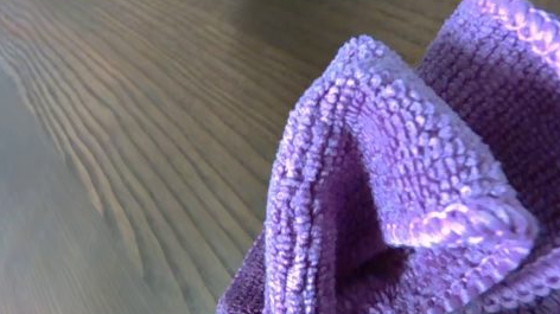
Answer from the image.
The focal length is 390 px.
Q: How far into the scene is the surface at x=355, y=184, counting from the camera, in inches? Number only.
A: 3.1
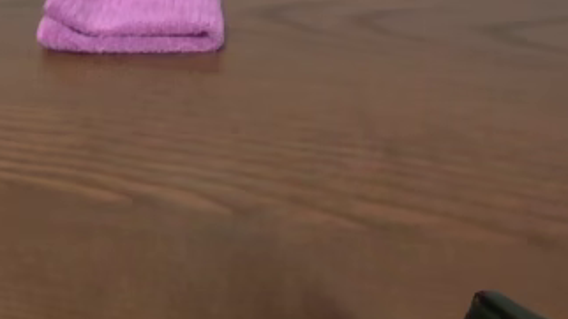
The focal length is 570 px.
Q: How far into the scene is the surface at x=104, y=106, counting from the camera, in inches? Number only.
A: 15.6
